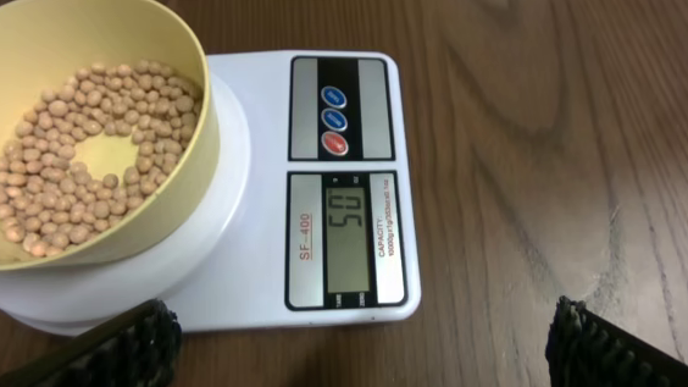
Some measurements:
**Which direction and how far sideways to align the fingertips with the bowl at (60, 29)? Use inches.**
5.4 inches to the left

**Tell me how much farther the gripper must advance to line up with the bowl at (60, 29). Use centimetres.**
about 12.0 centimetres

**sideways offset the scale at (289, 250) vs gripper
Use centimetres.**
3.6 centimetres to the left

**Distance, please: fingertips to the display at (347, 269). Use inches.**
about 3.6 inches

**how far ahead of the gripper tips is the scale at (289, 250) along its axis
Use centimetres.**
about 8.3 centimetres

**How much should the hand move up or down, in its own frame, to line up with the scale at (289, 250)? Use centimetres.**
3.6 centimetres down

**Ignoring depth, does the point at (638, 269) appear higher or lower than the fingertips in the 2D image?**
higher

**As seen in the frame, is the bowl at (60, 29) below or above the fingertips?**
above

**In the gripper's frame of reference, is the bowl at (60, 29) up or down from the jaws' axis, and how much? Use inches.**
2.3 inches up

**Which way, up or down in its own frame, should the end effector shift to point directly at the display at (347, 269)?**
down

